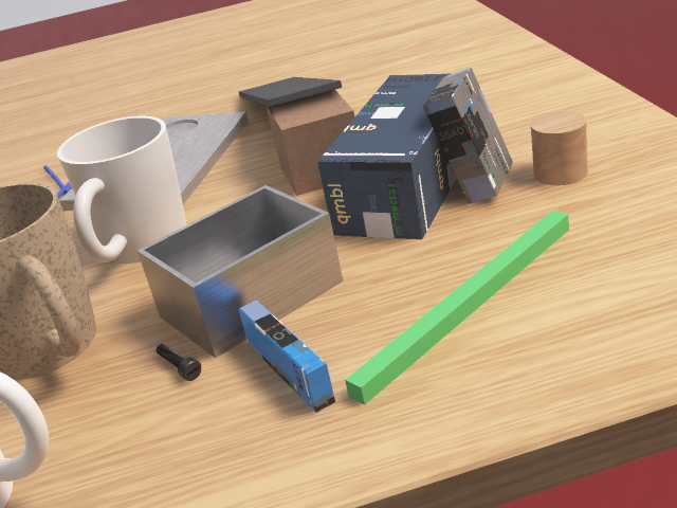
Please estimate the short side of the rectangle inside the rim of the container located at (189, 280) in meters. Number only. 0.06
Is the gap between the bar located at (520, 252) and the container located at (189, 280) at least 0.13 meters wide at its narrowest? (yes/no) no
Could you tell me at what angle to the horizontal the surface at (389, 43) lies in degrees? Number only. 0
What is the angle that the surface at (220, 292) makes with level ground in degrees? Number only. 90
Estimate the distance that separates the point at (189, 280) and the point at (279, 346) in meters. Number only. 0.06
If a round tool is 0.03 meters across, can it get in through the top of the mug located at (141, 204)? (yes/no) yes
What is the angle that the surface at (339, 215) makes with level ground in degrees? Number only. 90
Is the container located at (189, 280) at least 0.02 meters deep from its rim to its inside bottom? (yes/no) yes
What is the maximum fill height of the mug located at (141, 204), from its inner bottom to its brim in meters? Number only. 0.07
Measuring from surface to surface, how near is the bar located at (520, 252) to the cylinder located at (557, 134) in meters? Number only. 0.05
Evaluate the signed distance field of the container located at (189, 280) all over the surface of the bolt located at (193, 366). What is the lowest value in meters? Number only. 0.01
